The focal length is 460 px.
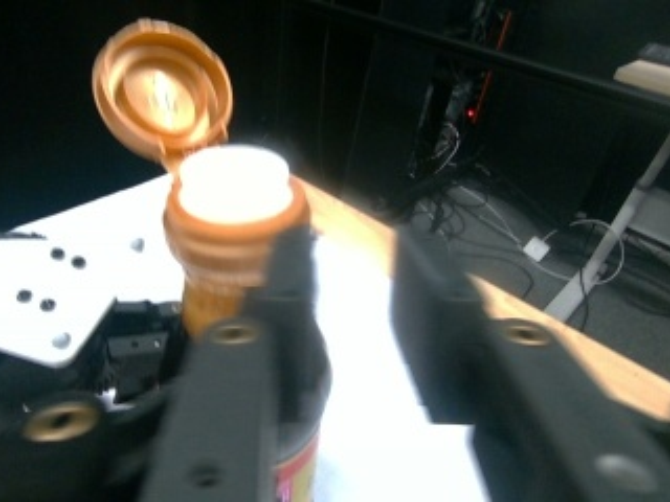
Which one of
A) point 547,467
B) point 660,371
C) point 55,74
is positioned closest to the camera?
point 547,467

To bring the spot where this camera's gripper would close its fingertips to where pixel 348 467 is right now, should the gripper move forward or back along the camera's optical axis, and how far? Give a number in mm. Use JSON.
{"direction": "forward", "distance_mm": 189}

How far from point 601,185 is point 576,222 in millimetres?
153

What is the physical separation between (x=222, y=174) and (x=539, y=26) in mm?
1940

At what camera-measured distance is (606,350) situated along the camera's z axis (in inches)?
17.38

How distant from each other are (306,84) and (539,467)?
148.3cm

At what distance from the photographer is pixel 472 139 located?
1973 millimetres

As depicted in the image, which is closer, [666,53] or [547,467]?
[547,467]

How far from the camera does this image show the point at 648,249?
5.984 ft

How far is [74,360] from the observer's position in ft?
0.446

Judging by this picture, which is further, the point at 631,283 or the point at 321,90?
the point at 631,283

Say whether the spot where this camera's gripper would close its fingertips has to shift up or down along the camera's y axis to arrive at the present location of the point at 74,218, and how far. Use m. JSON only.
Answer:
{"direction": "up", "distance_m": 0.041}

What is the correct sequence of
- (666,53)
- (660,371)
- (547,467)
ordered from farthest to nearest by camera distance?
(660,371) → (666,53) → (547,467)

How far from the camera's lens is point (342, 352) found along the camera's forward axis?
0.377 meters

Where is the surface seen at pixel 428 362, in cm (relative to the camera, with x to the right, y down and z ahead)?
(1.7, 2.0, 8.2)

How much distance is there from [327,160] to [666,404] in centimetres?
126.3

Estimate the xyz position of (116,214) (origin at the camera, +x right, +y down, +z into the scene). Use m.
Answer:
(-0.241, -0.040, 0.491)

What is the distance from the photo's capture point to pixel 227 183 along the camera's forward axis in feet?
0.411

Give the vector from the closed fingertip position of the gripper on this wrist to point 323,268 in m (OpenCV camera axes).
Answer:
(-0.016, 0.011, 0.346)

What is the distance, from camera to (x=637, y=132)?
1.415m

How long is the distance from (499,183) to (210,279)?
2.007 m

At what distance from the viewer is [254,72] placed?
53.69 inches

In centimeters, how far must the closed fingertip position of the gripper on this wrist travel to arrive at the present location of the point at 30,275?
10.0

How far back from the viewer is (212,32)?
1181 millimetres

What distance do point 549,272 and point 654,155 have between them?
49.4 centimetres

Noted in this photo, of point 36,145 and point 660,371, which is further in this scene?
point 660,371

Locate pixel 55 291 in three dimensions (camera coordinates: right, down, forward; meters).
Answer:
(-0.086, 0.013, 0.137)
